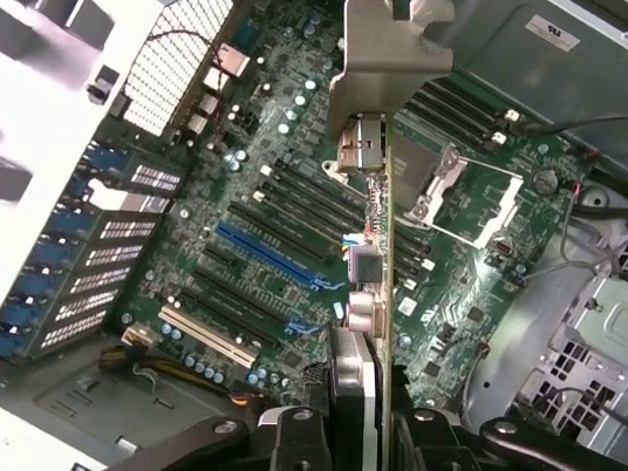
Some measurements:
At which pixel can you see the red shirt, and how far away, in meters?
no red shirt in view
How far is the gpu from me, looking through this camera in meters? Number only.
0.130
What is the distance between the camera and the spot at (627, 322) in meters? Number only.
0.297
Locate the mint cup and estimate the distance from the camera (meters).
not in the image
Depth estimate for the spot at (253, 52), please. Report lengths in meters. Number only.
0.377
